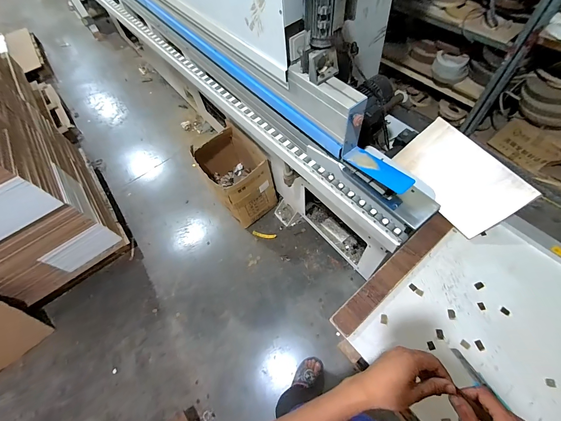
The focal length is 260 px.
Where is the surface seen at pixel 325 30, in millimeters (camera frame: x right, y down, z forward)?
(132, -525, 770)

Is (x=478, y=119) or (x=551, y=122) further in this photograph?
(x=478, y=119)

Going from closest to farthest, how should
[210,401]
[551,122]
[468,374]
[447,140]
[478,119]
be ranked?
[468,374], [447,140], [210,401], [551,122], [478,119]

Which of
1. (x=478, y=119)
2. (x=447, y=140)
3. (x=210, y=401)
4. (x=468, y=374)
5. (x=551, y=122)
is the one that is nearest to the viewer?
(x=468, y=374)

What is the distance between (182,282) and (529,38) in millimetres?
2605

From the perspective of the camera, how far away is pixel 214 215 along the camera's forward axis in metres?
2.108

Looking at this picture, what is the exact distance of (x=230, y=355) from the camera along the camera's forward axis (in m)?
1.569

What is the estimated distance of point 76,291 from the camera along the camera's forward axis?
1873 mm

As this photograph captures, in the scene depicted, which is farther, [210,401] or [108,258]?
[108,258]

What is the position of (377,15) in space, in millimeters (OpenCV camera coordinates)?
(381, -771, 1040)

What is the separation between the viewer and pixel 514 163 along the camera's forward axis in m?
2.026

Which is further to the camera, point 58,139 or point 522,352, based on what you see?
point 58,139

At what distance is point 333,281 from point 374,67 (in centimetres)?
124.2

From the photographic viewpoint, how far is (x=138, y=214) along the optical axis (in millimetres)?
2123

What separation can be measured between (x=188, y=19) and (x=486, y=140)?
90.25 inches

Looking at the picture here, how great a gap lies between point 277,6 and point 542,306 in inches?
47.39

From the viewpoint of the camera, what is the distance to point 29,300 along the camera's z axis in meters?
1.689

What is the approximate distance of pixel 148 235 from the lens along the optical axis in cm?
206.0

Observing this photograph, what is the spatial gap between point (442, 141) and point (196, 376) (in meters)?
1.687

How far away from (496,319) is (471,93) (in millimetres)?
1836

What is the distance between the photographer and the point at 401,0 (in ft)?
6.364

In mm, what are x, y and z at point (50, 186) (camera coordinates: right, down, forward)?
(-1254, -132, 1438)

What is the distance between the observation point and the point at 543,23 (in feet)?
4.685
